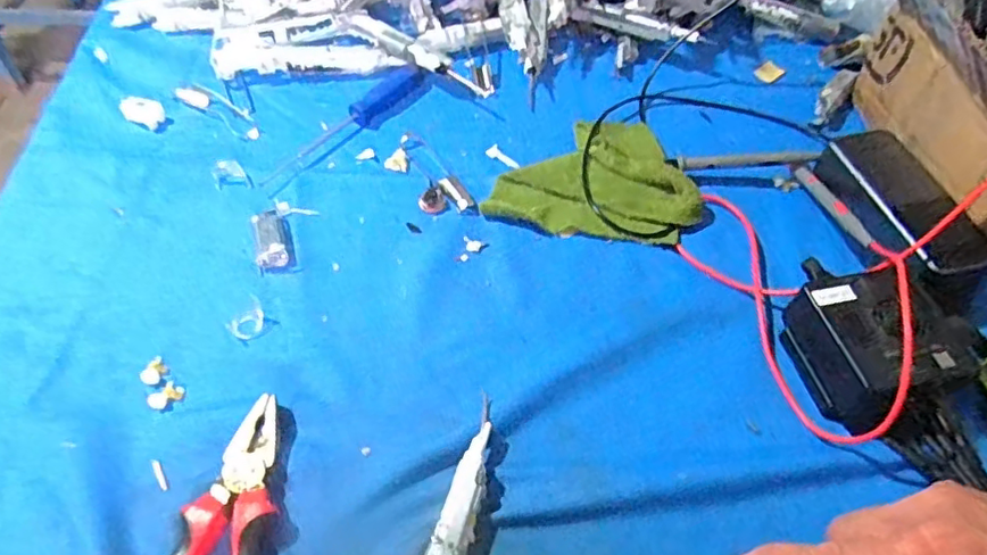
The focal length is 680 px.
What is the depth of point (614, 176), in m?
0.506
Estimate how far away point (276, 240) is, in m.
0.462
